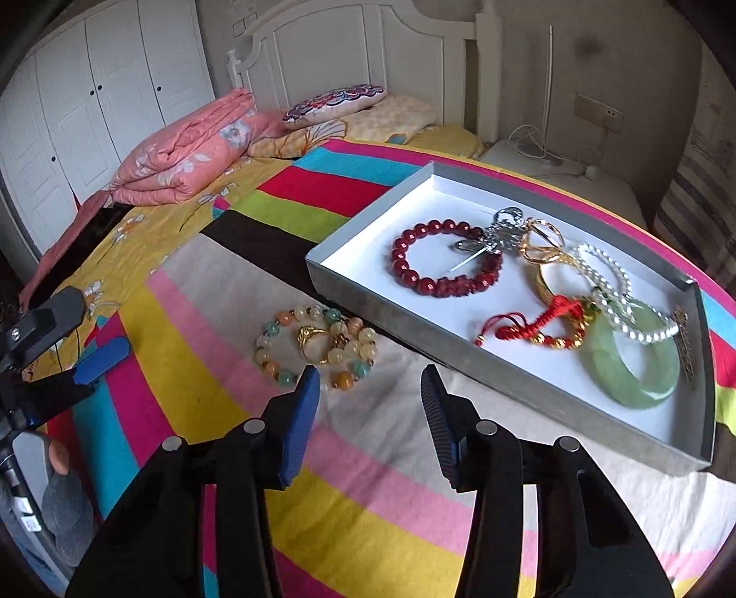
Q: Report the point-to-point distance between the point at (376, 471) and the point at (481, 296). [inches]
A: roughly 4.7 inches
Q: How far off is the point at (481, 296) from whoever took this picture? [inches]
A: roughly 6.7 inches
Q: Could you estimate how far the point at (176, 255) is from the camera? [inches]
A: roughly 9.8 inches
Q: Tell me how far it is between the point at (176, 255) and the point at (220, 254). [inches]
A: roughly 2.7 inches
